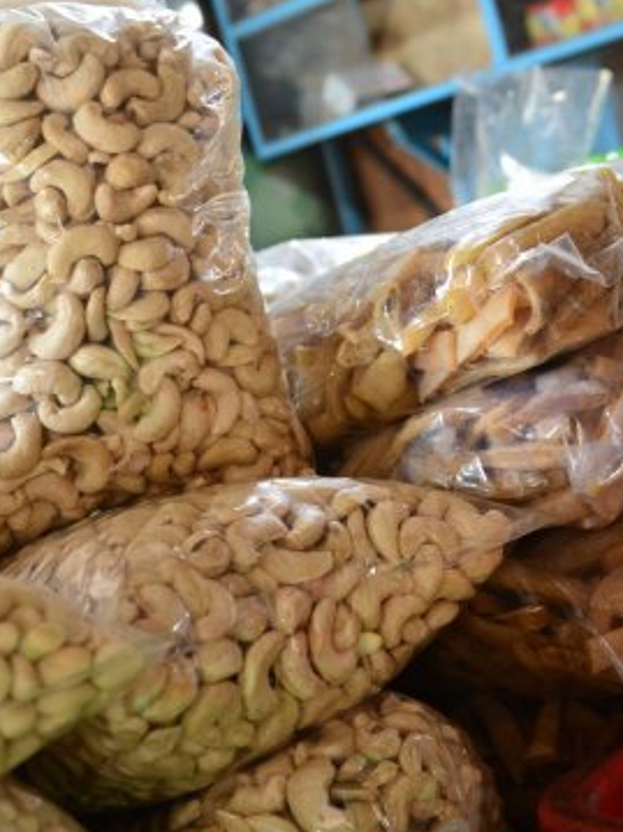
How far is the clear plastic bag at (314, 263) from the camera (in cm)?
132.5
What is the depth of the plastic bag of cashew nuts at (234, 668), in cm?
68.2
